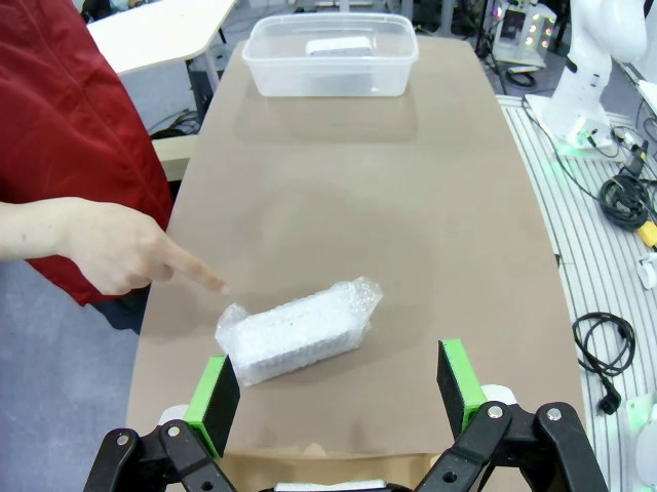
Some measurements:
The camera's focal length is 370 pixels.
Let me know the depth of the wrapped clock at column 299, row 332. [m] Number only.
0.379
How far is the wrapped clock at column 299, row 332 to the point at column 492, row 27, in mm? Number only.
2810
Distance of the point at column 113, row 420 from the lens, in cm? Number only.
122.7
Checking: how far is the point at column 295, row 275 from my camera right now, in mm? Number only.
502
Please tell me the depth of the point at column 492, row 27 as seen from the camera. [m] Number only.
2.216
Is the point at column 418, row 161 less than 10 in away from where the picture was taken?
No
